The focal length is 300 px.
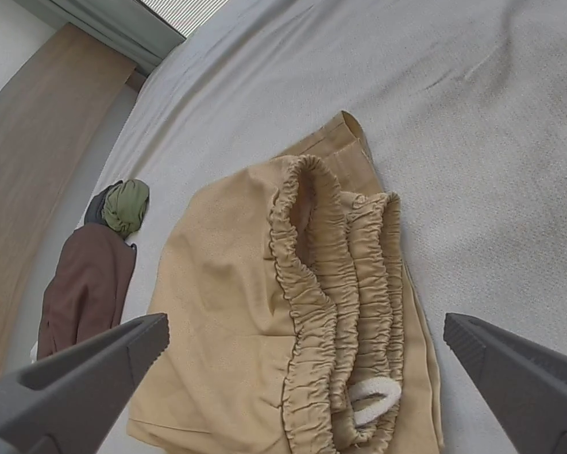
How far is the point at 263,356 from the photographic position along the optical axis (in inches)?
6.75

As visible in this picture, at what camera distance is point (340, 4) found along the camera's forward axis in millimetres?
322

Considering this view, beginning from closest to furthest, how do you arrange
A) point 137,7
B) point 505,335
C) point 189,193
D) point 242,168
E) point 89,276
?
point 505,335, point 242,168, point 189,193, point 89,276, point 137,7

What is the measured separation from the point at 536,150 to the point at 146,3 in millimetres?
1483

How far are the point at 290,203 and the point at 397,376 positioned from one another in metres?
0.10

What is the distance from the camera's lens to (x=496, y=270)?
0.13 metres

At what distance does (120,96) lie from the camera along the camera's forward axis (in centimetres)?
117.3

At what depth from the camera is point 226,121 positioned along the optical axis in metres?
0.41

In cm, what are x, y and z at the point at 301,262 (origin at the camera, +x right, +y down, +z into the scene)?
(1.0, 2.0, 16.7)

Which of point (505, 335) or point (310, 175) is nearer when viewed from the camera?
point (505, 335)

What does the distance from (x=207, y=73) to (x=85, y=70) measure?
90.1 centimetres

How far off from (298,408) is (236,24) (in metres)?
0.77

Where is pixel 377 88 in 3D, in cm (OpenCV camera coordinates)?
(7.9, -11.5, 22.5)

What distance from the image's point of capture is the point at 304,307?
16.4 cm

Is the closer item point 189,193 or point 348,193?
point 348,193

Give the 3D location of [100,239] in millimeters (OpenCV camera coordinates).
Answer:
(-330, 32, 502)

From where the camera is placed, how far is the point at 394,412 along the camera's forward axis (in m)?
0.13

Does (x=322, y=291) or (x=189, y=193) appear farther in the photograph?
(x=189, y=193)

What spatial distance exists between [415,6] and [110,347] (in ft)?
1.11

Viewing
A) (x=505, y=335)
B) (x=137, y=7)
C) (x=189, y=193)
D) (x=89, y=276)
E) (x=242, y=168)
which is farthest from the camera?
(x=137, y=7)

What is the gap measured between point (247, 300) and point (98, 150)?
1148mm

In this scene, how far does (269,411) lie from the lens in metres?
0.14

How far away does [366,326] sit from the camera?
0.500ft
